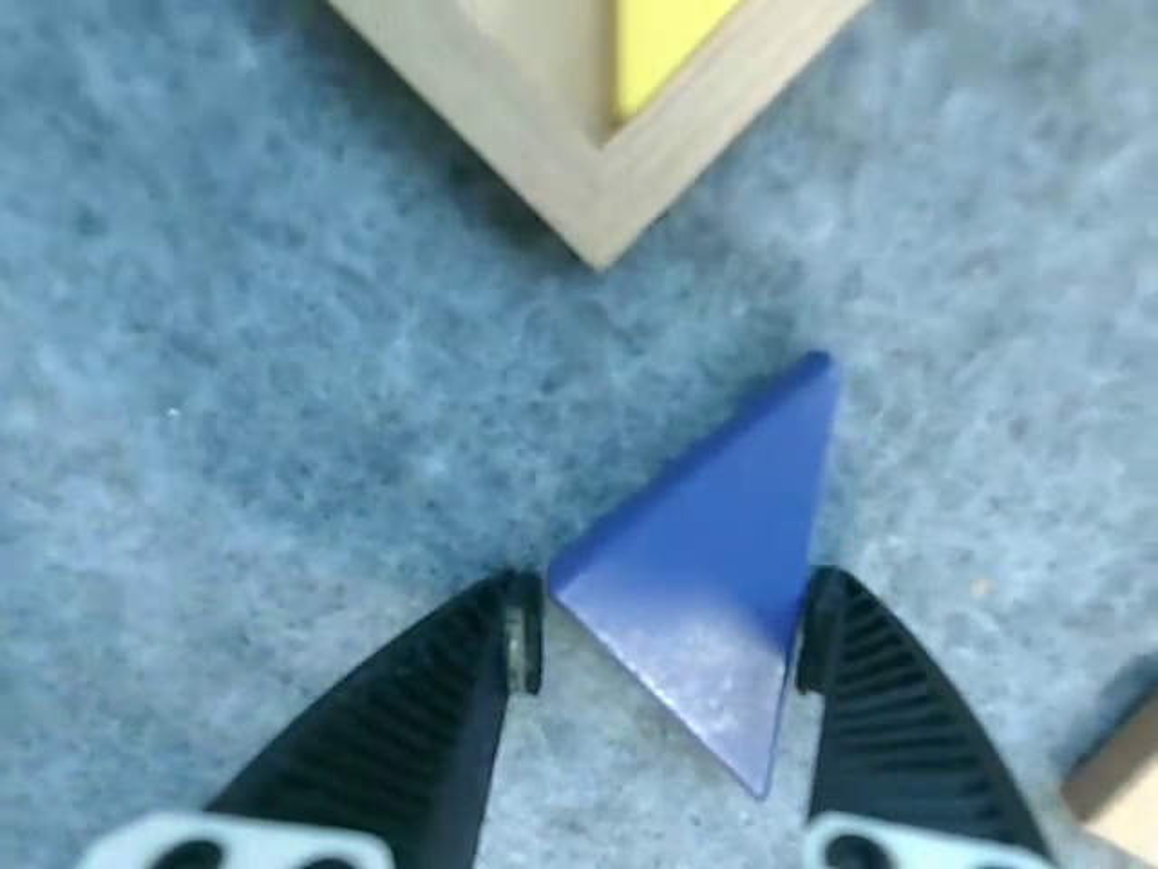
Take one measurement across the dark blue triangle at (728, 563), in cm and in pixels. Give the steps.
Real size ≈ 3.0 cm
Opposite edges: (582, 537), (808, 578)
Size in the image = √((808 − 582)² + (578 − 537)²) = 230 px
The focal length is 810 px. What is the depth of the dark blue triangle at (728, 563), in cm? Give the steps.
Distance from the camera = focal length × real size / size in the image = 810 × 3.0 / 230 = 10.6 cm
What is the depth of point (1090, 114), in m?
0.101
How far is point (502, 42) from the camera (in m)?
0.094
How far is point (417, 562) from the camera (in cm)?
11.5
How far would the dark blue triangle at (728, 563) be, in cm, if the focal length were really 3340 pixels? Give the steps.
Distance from the camera = focal length × real size / size in the image = 3340 × 3.0 / 230 = 43.6 cm
